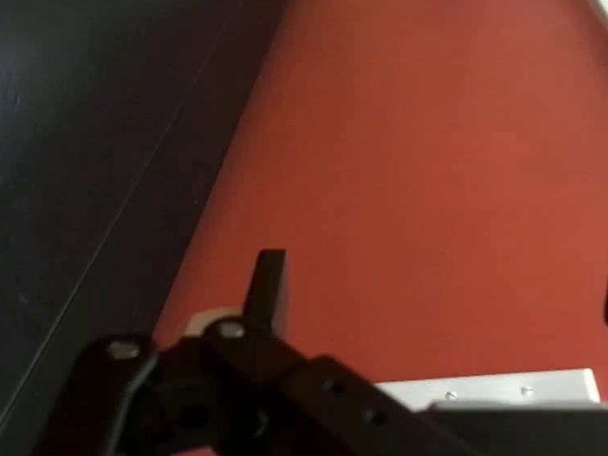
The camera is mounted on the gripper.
Measured from the camera, the spot at 536,51 is 65 cm away.
Of the spot at 428,392 and the spot at 328,308, the one sitting further away is the spot at 328,308.
The depth of the spot at 48,440 is 9 cm.
